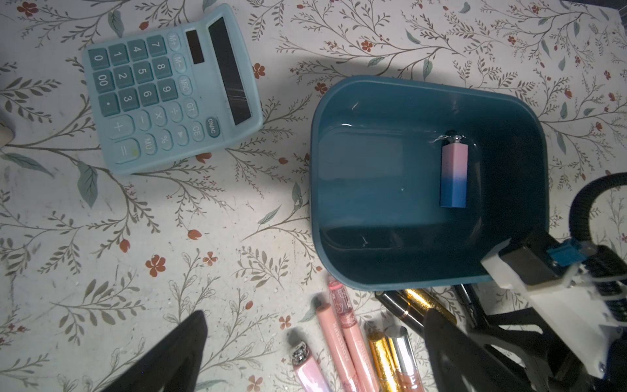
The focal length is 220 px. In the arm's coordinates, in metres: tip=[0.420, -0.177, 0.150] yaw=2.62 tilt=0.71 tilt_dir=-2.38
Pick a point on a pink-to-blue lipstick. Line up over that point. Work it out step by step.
Pink-to-blue lipstick: pixel (454, 180)
Spot straight below the gripper: (283, 277)
Error right in the image ≈ 0.190 m
Error up in the image ≈ 0.097 m
Image right, in the arm's axes = (cos(yaw), sin(yaw)) = (cos(2.62), sin(2.62)) = (-0.867, 0.498)
Image up, in the arm's axes = (-sin(yaw), cos(yaw)) = (-0.498, -0.867)
Move = error right · image right + error up · image up = 0.190 · (-0.867, 0.498) + 0.097 · (-0.498, -0.867) = (-0.213, 0.011) m
Target = tip + move = (0.420, -0.177) + (-0.213, 0.011) = (0.207, -0.166) m
Distance to move = √((-0.213)² + 0.011²) = 0.213 m
Lined up to begin with (within 0.02 m)? 0.213 ≥ 0.02, so no
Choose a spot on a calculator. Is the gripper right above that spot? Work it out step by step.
Calculator: pixel (170, 80)
Spot straight below the gripper: (283, 277)
Error right in the image ≈ -0.110 m
Error up in the image ≈ 0.170 m
Image right, in the arm's axes = (cos(yaw), sin(yaw)) = (cos(2.62), sin(2.62)) = (-0.867, 0.498)
Image up, in the arm's axes = (-sin(yaw), cos(yaw)) = (-0.498, -0.867)
Move = error right · image right + error up · image up = -0.110 · (-0.867, 0.498) + 0.170 · (-0.498, -0.867) = (0.011, -0.202) m
Target = tip + move = (0.420, -0.177) + (0.011, -0.202) = (0.431, -0.379) m
Distance to move = √(0.011² + (-0.202)²) = 0.202 m
Lined up (within 0.02 m)? 0.202 ≥ 0.02, so no
